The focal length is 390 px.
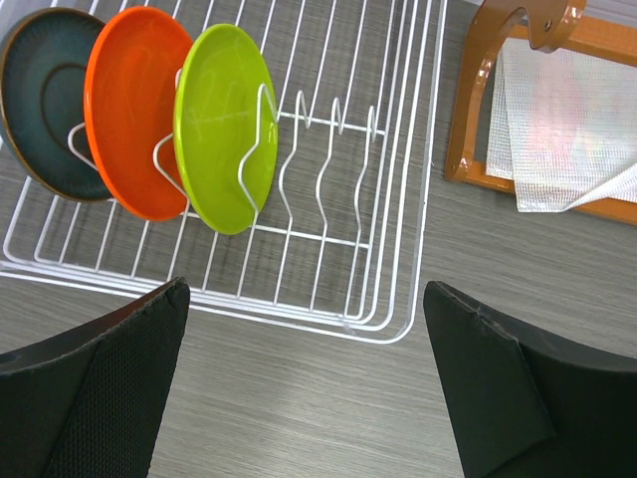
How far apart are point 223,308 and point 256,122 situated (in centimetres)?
16.0

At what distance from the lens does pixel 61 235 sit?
0.34 meters

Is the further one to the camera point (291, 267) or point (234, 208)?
point (291, 267)

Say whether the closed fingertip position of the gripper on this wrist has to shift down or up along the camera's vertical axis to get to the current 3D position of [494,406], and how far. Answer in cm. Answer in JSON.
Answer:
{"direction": "down", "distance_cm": 2.2}

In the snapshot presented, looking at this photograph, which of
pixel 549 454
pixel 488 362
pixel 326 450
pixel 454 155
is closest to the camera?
pixel 549 454

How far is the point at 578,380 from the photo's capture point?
0.07 meters

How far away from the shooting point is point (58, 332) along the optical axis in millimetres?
324

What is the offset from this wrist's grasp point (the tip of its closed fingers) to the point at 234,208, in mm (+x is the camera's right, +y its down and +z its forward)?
(-62, -43, 150)

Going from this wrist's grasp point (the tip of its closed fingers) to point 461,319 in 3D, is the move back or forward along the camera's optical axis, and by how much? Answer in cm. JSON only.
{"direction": "back", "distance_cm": 3.5}

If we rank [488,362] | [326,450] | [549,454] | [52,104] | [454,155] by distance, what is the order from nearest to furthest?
[549,454]
[488,362]
[52,104]
[326,450]
[454,155]

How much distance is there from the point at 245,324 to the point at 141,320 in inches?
9.34

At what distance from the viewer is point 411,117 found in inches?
15.25

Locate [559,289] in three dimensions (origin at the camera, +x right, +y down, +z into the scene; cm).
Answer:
(22.8, 4.6, 36.7)

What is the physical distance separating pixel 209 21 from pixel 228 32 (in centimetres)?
16.5

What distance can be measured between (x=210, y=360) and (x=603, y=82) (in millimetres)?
450

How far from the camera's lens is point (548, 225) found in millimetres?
380

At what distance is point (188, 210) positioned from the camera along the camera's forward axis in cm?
35.2

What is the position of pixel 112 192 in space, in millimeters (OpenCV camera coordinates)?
(-131, -31, 246)

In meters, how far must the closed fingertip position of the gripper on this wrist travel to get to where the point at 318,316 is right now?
0.20

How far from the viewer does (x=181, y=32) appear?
29.4 cm

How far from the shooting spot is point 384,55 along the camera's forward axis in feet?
1.33

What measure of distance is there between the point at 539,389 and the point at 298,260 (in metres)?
0.28

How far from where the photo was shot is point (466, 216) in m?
0.38

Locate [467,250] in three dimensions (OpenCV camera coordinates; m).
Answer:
(0.139, 0.009, 0.368)

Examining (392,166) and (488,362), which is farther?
(392,166)

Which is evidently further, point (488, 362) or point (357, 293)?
point (357, 293)

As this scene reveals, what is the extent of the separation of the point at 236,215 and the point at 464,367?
0.735 feet
